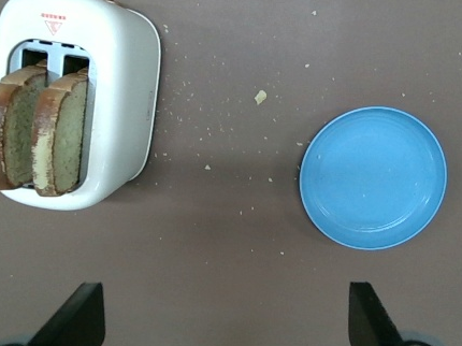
If the gripper visits the white toaster near (x=127, y=75) and then comes home, is the homeward part of the trip rightward as seen from the wrist camera? Yes
If you cut the picture in two and binned the half without the white toaster near (x=127, y=75), which half, right or left, did you bin? Right
